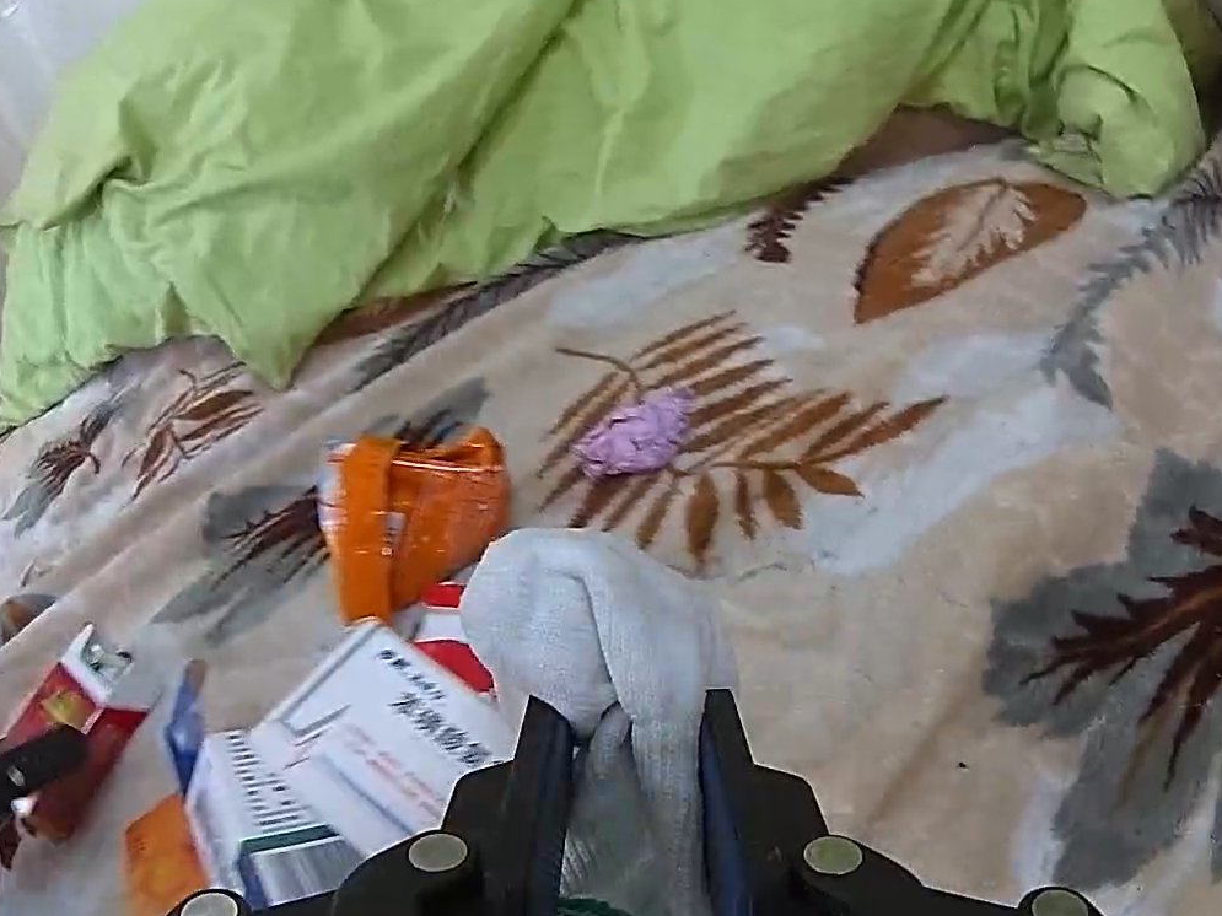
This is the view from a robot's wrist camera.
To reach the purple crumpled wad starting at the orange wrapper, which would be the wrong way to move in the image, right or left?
left
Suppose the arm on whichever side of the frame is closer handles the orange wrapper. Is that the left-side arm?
yes
